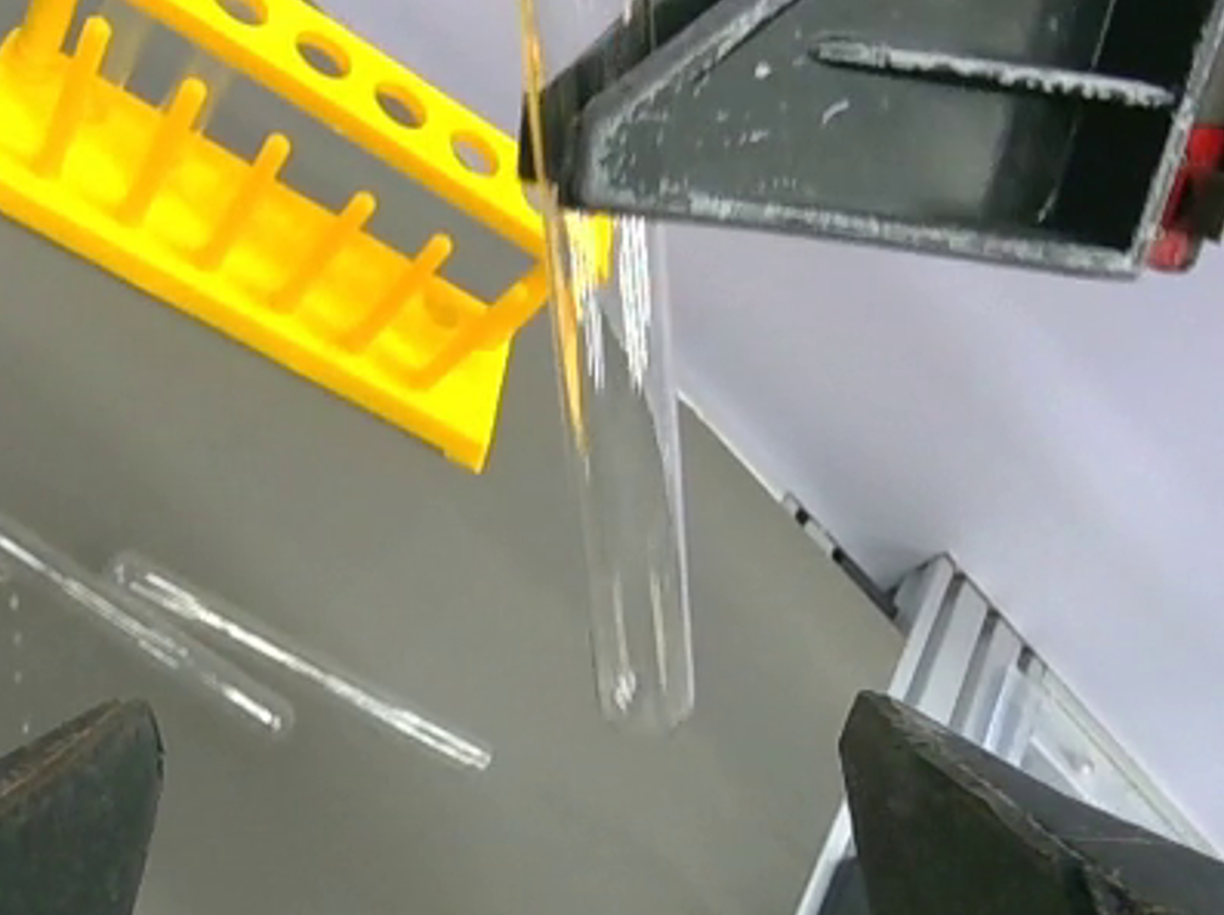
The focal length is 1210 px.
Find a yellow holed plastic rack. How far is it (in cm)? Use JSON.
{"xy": [50, 143], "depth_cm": 41.8}
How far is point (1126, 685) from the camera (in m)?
0.67
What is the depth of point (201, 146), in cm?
47.2
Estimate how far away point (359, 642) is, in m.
0.44
